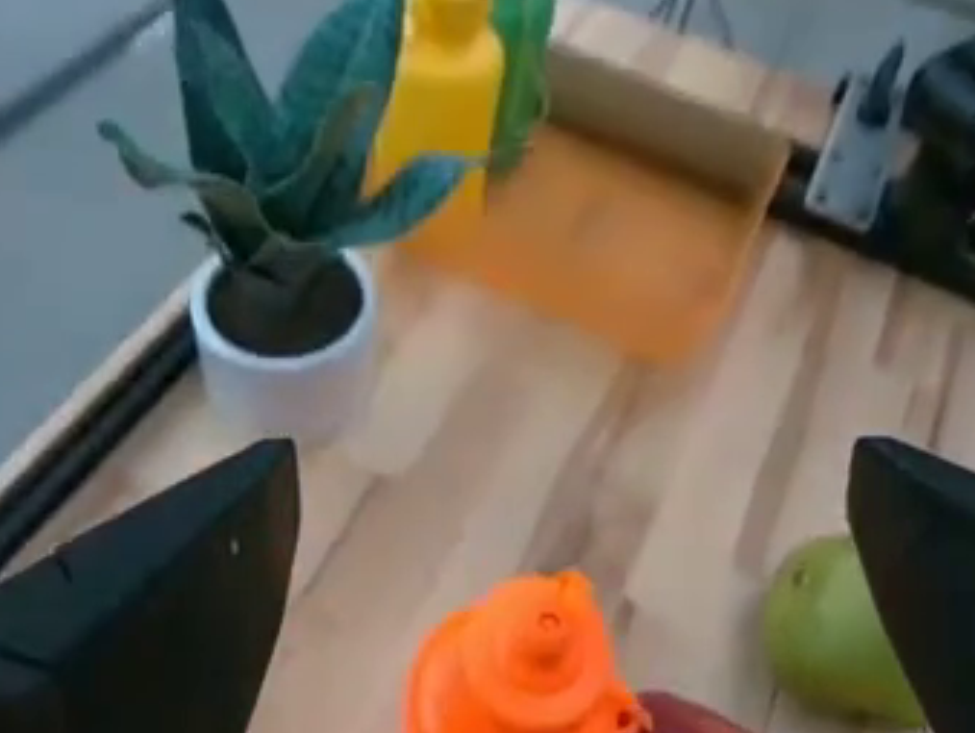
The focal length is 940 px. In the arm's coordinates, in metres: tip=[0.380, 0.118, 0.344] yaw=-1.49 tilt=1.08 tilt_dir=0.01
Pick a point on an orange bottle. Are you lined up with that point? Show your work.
Orange bottle: at (523, 708)
Going straight down, the gripper lands: below the image
Error right in the image ~ 0.019 m
Error up in the image ~ 0.034 m
Image right, in the arm's axes = (cos(yaw), sin(yaw)) = (cos(-1.49), sin(-1.49)) = (0.081, -0.997)
Image up, in the arm's axes = (-sin(yaw), cos(yaw)) = (0.997, 0.081)
Move = error right * image right + error up * image up = 0.019 * (0.081, -0.997) + 0.034 * (0.997, 0.081) = (0.035, -0.016) m
Target = tip + move = (0.380, 0.118) + (0.035, -0.016) = (0.415, 0.102) m
Distance to move = sqrt(0.035**2 + (-0.016)**2) = 0.038 m
Lined up (within 0.02 m)? 0.038 >= 0.02, so no
